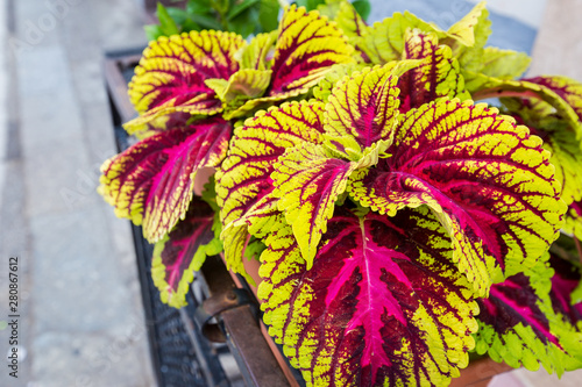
Operator: Width across the pink and green leaf at [472, 186], please.
Robot: 7.4 cm
